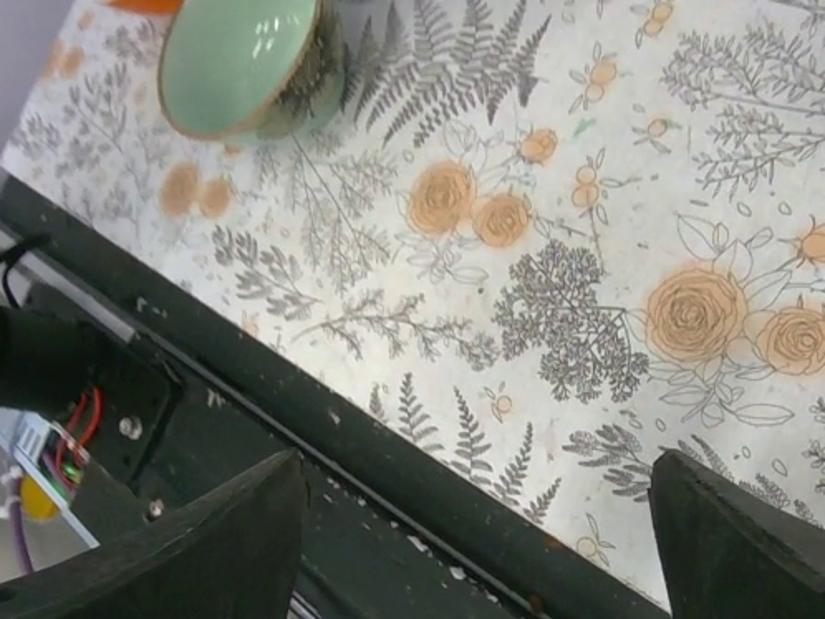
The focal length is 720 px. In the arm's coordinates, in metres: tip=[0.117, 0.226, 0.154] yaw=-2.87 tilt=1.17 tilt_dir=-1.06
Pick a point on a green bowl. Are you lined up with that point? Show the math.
Green bowl: at (252, 76)
Spot straight below the gripper: (673, 505)
Gap right in the picture ≈ -0.219 m
Gap up in the picture ≈ 0.251 m
Picture right, in the arm's axes = (cos(yaw), sin(yaw)) = (cos(-2.87), sin(-2.87)) = (-0.963, -0.268)
Picture up, in the arm's axes = (-sin(yaw), cos(yaw)) = (0.268, -0.963)
Move = gap right × picture right + gap up × picture up = -0.219 × (-0.963, -0.268) + 0.251 × (0.268, -0.963) = (0.278, -0.183) m
Goal = tip + move = (0.117, 0.226) + (0.278, -0.183) = (0.395, 0.043) m
Length of the move = √(0.278² + (-0.183)²) = 0.333 m
Lined up (within 0.02 m)? 0.333 ≥ 0.02, so no
